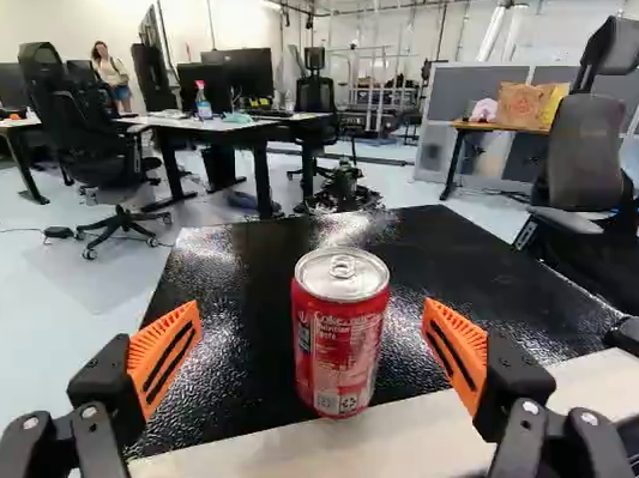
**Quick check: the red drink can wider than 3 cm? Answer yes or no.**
Yes.

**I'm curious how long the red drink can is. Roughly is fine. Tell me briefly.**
Looks like 11 cm.

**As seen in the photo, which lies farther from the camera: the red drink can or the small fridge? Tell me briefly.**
the small fridge

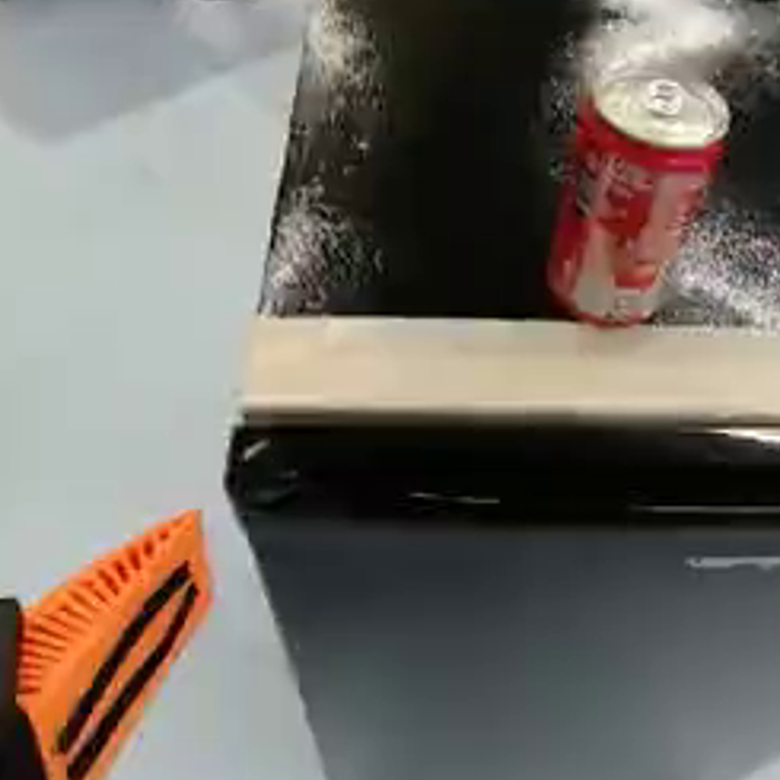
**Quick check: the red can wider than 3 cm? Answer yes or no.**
Yes.

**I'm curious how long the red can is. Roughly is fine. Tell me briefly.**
Looks like 11 cm.

